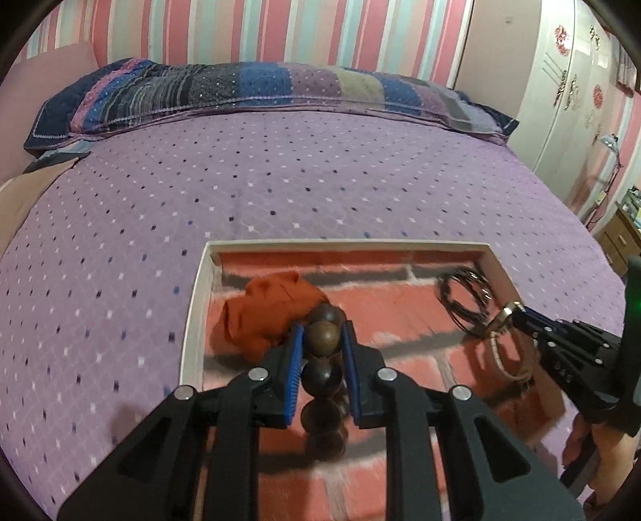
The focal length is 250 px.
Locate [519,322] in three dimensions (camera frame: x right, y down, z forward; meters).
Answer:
(0.191, 0.058, 0.175)

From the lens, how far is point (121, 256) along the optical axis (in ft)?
0.754

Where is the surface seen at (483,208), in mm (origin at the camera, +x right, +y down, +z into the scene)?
(325, -108, 406)

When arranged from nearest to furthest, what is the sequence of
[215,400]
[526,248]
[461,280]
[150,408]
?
[215,400] → [150,408] → [461,280] → [526,248]

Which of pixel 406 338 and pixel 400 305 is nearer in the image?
pixel 406 338

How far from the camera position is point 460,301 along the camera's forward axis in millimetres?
244

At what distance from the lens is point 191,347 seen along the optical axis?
15.7cm

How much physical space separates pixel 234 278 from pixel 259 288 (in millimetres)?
92

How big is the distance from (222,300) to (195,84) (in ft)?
2.542

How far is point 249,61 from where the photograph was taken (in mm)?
869

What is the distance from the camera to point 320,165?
407mm

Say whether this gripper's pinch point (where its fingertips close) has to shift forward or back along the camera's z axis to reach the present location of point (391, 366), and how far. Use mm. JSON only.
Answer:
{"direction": "forward", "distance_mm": 60}

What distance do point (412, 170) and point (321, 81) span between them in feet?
1.612

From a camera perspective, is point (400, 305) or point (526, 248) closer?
point (400, 305)

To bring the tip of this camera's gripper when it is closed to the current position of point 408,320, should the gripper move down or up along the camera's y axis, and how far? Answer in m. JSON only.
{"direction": "down", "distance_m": 0.021}

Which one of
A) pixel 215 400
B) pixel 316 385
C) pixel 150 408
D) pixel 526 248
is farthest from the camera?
pixel 526 248

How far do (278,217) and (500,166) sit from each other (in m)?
0.833

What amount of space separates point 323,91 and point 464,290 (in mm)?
735

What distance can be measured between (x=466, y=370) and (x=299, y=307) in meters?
0.181

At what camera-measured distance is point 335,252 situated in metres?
0.247

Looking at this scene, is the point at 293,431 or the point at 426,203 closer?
the point at 293,431

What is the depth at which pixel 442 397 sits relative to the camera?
61 mm

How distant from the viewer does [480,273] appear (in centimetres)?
27.6

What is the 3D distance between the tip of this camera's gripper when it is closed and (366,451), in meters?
0.111

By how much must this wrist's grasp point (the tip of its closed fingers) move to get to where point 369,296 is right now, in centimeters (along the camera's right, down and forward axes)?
(4.8, -0.2, 10.7)

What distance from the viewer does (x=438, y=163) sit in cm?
52.1

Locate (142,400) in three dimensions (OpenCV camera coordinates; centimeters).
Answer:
(-14.5, 11.2, 13.8)
